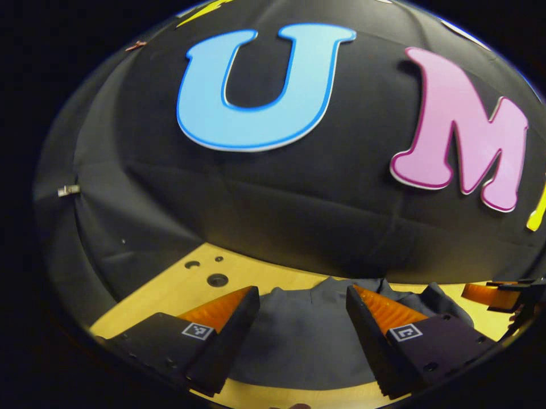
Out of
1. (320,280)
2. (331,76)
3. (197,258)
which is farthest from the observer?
(197,258)

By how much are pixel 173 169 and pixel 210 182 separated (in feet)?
0.40

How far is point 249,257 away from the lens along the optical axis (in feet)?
1.69

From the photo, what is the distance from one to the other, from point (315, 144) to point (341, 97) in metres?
0.09

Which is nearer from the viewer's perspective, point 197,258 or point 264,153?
point 264,153

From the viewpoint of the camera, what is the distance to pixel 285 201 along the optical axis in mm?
326

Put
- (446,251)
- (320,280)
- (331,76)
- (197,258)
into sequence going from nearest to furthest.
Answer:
(331,76) → (446,251) → (320,280) → (197,258)

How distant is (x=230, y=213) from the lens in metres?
0.40

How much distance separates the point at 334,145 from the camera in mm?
242

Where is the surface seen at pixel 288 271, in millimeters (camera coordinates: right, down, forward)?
(37, 205, 458)

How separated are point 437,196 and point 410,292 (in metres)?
0.32

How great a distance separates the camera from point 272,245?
420 mm

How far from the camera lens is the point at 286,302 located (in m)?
0.34

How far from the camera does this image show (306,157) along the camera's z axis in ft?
0.88

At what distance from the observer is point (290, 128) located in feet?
0.82

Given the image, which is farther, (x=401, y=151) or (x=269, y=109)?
(x=269, y=109)

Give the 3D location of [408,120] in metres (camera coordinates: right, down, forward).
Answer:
(0.184, -0.140, 0.178)

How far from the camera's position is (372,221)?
28.1cm

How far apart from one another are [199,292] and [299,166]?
380 mm

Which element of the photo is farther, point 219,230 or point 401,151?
point 219,230

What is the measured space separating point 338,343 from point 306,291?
167 millimetres

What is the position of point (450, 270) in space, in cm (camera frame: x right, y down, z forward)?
(44.7, 19.9, 26.7)

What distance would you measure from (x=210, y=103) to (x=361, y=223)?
0.37m
